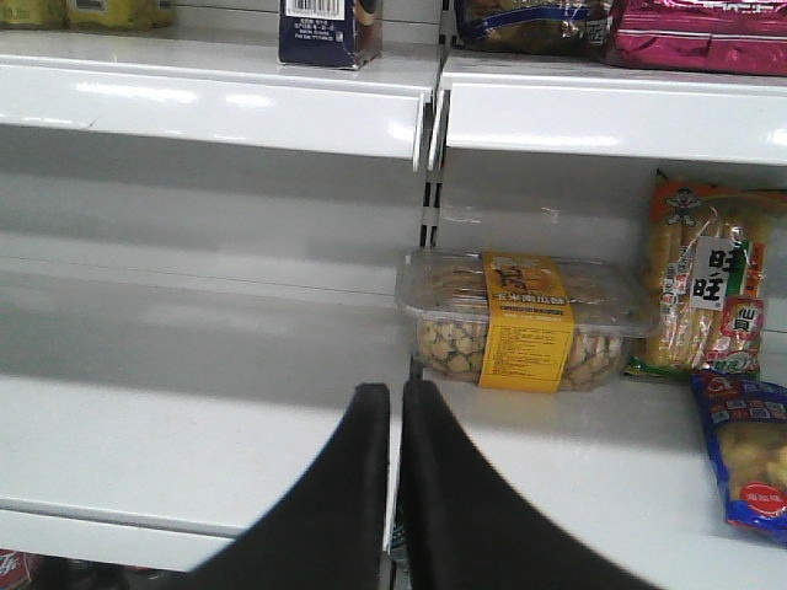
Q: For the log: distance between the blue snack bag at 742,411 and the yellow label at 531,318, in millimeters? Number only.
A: 189
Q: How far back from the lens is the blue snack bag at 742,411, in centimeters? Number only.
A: 51.6
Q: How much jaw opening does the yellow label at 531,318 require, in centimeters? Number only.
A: 7.1
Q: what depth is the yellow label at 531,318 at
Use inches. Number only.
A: 20.7
